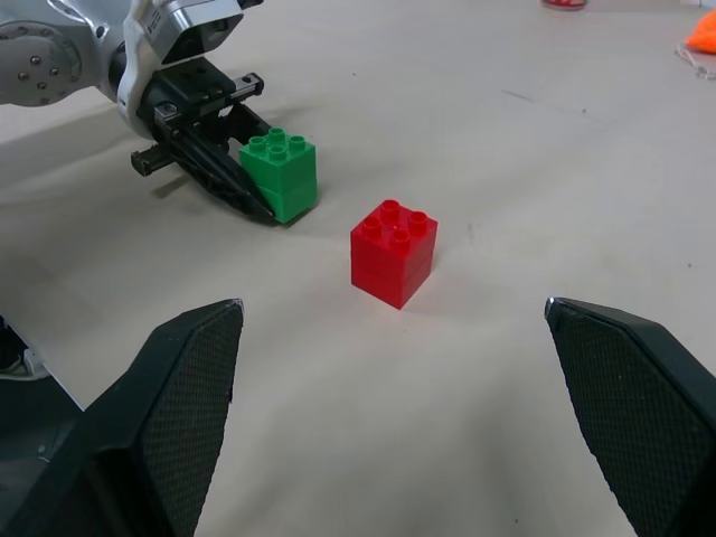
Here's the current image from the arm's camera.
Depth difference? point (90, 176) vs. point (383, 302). 7.3 centimetres
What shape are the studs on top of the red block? Round, like short cylinders
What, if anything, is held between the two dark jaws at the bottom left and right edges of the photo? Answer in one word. Nothing
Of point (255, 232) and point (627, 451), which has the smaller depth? Point (627, 451)
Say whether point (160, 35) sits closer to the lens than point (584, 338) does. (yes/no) No
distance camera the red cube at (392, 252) 19.8 centimetres
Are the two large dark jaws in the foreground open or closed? Open, spread wide apart
